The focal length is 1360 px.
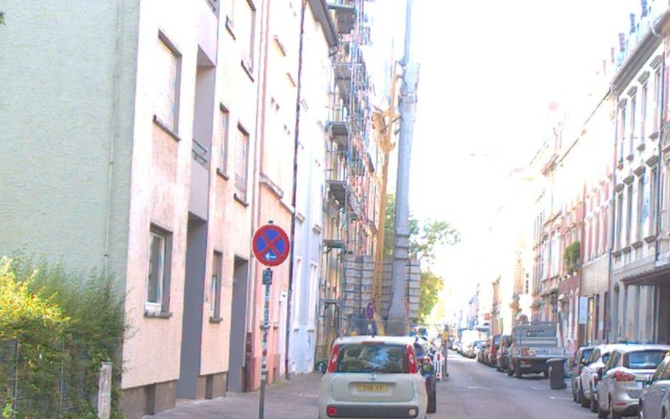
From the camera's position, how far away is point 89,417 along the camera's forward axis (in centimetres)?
1713

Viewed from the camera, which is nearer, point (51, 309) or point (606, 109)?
point (51, 309)

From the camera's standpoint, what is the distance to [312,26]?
45.2 m

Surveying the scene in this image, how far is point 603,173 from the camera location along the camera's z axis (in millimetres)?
63937

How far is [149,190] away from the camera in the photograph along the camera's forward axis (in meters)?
20.1

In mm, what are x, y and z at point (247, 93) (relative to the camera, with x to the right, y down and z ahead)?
(-1928, -2425, 30327)

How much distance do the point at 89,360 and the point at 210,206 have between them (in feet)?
28.5

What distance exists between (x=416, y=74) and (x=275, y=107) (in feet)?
61.8

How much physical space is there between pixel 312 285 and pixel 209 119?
21.2 metres

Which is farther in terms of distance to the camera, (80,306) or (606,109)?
(606,109)

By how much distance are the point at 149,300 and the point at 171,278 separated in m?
1.88

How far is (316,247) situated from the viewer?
47136 millimetres

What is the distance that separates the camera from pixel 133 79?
63.0 ft

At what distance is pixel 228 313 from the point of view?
28814 mm

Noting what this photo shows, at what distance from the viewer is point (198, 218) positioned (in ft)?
83.1

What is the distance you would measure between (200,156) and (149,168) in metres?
5.96

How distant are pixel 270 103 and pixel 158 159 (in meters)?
12.9

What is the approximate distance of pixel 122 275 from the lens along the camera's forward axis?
19.0 metres

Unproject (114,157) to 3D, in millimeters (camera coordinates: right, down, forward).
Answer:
(-3059, -686, 19138)

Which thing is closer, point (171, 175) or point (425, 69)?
point (171, 175)

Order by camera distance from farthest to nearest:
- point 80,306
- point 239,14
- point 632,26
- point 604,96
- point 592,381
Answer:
point 604,96, point 632,26, point 592,381, point 239,14, point 80,306

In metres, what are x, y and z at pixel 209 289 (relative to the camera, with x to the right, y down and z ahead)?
(-2.40, 1.45, 26.13)

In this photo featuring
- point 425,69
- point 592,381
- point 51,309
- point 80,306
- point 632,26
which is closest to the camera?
point 51,309
